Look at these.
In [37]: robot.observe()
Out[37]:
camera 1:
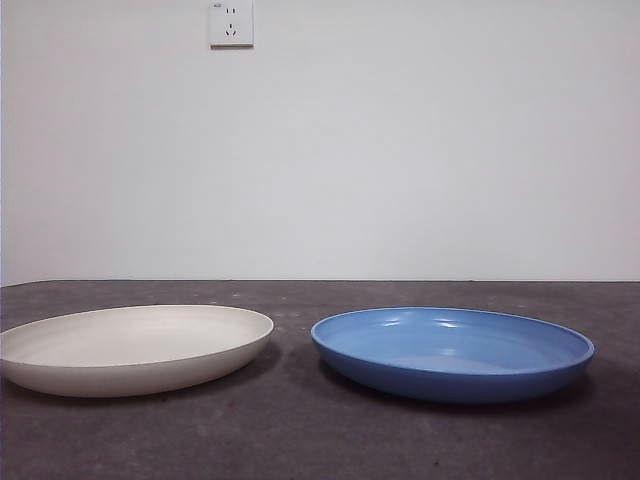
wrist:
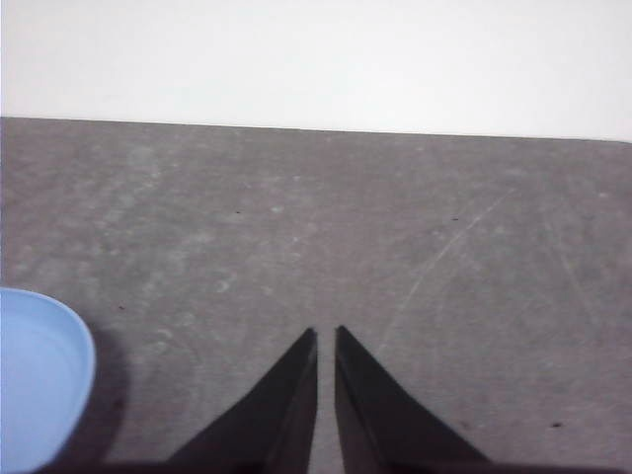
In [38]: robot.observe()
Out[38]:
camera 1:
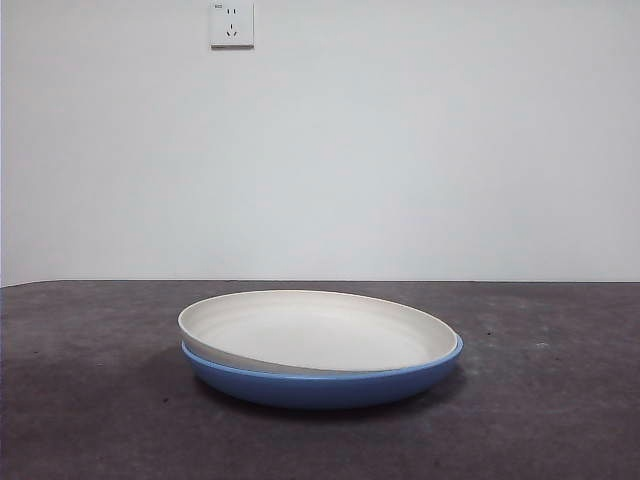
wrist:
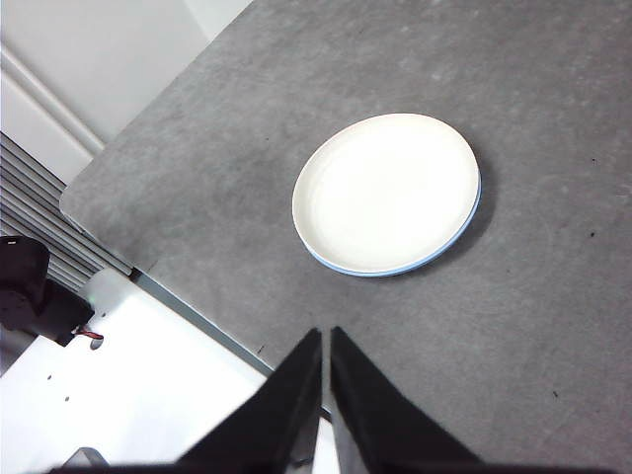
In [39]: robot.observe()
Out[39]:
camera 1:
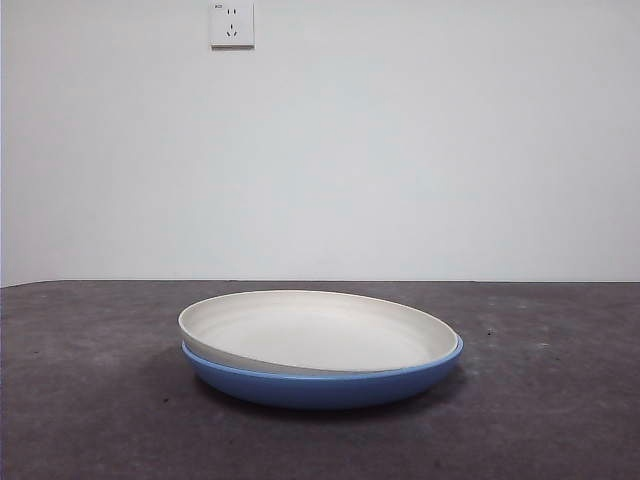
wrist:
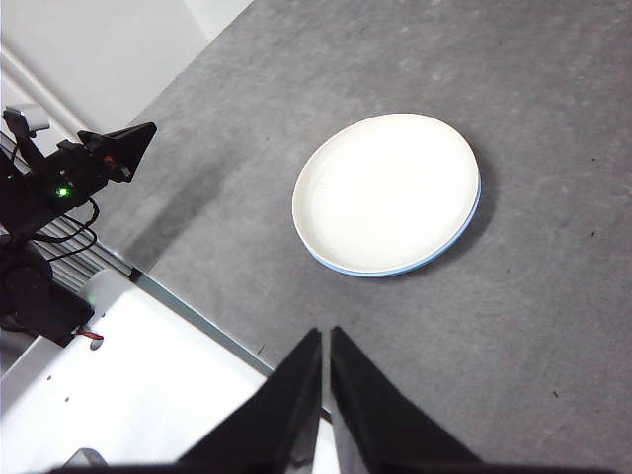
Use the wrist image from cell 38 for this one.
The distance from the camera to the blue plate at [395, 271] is 421 mm.
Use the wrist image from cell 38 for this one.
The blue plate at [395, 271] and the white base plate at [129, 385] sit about 312 mm from each other.
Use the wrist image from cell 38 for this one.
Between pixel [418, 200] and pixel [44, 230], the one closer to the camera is pixel [418, 200].
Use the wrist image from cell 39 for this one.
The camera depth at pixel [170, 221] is 620 mm.
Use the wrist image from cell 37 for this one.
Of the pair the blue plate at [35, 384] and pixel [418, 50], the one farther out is pixel [418, 50].
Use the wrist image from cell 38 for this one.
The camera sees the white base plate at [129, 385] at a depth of 484 mm.
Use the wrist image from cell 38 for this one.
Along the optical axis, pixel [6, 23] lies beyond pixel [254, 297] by 655 mm.
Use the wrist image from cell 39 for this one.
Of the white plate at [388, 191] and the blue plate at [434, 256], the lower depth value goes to the blue plate.
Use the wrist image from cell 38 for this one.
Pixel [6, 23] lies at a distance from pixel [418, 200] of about 1256 mm.
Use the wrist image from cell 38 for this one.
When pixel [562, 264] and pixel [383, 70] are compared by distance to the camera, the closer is pixel [562, 264].
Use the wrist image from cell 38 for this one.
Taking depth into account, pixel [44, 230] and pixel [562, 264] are 1466 mm apart.
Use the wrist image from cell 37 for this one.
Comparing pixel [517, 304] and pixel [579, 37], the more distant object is pixel [579, 37].
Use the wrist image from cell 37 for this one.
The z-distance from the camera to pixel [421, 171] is 574 mm.
